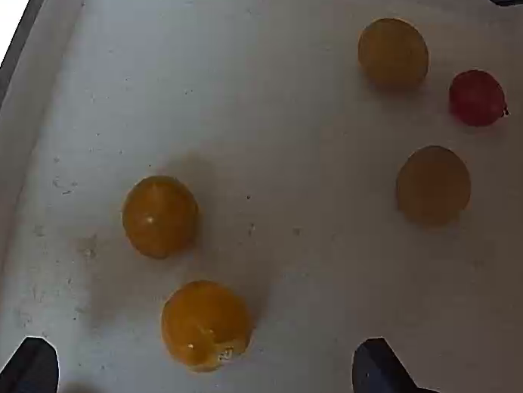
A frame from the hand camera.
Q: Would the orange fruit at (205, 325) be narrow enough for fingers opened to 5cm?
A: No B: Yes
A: B
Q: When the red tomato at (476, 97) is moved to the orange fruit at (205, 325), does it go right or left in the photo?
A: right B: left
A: B
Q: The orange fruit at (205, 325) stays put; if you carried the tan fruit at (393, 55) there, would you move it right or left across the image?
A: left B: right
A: A
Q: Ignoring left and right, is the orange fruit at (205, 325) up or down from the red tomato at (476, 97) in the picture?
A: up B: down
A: B
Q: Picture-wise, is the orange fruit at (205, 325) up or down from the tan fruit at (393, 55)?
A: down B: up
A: A
